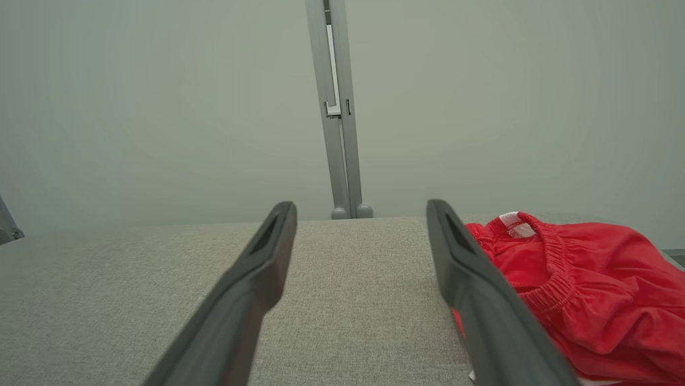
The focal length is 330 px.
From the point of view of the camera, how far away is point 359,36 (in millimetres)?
619

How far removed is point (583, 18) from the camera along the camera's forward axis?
1.754 ft

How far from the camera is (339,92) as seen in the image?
0.675 m

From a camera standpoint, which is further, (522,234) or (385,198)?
(385,198)

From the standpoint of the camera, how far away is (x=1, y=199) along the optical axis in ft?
2.709

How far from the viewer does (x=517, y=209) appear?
0.738 meters

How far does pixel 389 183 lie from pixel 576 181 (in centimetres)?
40.5

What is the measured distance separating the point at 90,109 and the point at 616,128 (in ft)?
3.662

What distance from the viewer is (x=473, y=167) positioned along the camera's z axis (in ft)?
2.319

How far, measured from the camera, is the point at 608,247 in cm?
24.2

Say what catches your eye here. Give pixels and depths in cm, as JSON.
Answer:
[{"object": "garment", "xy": [618, 307], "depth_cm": 20.3}]

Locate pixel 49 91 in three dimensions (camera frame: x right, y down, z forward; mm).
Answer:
(-645, -223, 707)

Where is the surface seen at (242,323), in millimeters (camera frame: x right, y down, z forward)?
(-21, 27, 70)

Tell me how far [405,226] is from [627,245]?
0.801ft

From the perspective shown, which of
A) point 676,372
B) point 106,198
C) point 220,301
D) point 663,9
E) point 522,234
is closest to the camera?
point 220,301

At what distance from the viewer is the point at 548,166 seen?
686mm

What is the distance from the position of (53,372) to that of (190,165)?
541 millimetres

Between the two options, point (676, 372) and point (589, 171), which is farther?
point (589, 171)
